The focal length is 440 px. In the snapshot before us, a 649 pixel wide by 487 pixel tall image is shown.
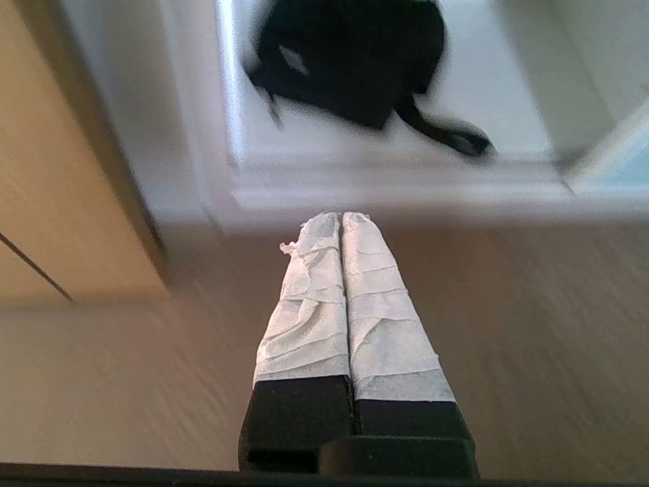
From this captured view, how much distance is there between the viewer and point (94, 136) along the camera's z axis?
15.87 inches

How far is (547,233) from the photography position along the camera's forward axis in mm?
908

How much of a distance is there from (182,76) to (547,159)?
2.389 ft

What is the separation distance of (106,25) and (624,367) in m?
0.932

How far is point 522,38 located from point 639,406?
0.793 metres

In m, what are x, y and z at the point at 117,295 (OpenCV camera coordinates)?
(-0.342, 0.086, 0.706)

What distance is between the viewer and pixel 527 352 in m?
0.785

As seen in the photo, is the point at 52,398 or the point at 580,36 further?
the point at 580,36

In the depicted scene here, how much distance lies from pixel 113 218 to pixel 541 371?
2.356ft

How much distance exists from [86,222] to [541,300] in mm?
770

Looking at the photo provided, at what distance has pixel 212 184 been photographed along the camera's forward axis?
2.235 ft

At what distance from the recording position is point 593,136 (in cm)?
93.3

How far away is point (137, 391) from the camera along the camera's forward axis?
2.194 feet

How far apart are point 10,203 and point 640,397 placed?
0.979 m

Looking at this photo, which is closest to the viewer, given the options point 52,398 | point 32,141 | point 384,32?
point 32,141

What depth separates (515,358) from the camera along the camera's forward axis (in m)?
0.778

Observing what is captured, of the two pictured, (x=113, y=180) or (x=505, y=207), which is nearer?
(x=113, y=180)

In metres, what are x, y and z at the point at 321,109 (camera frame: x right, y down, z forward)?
(-0.007, -0.253, 0.837)

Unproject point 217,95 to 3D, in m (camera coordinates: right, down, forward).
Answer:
(-0.129, -0.177, 0.523)

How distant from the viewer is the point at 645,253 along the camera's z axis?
3.013ft

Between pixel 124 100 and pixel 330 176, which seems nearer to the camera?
pixel 124 100

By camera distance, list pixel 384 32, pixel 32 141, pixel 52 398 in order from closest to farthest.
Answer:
pixel 32 141 → pixel 52 398 → pixel 384 32

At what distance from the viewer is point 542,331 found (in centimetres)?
80.8
